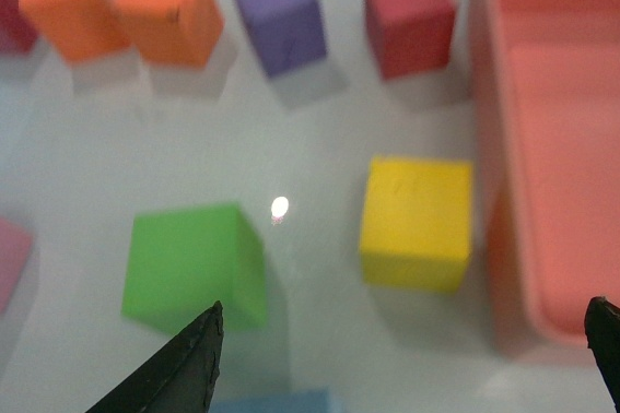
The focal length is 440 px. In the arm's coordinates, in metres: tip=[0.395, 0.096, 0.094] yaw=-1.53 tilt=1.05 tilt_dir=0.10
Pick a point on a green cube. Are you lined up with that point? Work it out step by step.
Green cube: at (195, 264)
Going straight down, the gripper lands at: (389, 407)
Gap right in the picture: about -0.104 m
Gap up in the picture: about 0.063 m
Picture right, in the arm's axes = (cos(yaw), sin(yaw)) = (cos(-1.53), sin(-1.53)) = (0.041, -0.999)
Picture up, in the arm's axes = (-sin(yaw), cos(yaw)) = (0.999, 0.041)
Move = gap right * picture right + gap up * picture up = -0.104 * (0.041, -0.999) + 0.063 * (0.999, 0.041) = (0.059, 0.106) m
New position = tip + move = (0.395, 0.096) + (0.059, 0.106) = (0.454, 0.202) m
Length of the move = sqrt(0.059^2 + 0.106^2) = 0.121 m
Lined up (within 0.02 m)? 0.121 >= 0.02, so no
